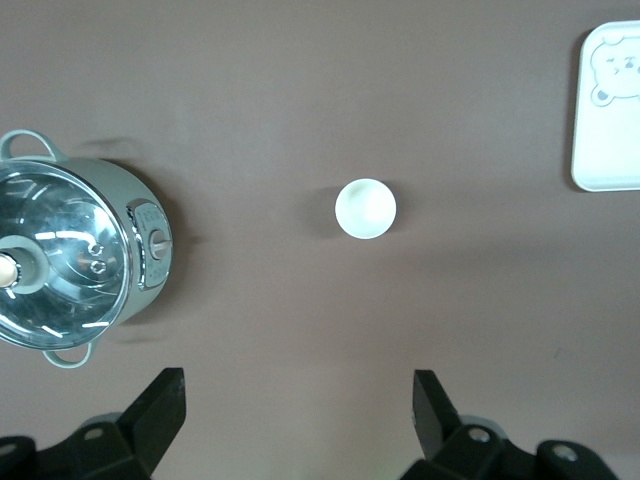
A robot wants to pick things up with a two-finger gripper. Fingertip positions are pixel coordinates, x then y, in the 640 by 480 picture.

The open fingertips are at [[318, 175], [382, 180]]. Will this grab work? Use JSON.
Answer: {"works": false, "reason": "finger_hits_object"}

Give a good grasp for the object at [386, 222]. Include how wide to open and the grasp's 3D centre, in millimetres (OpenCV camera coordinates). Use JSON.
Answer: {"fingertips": [[335, 223], [393, 189]], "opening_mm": 90, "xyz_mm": [56, -52, 531]}

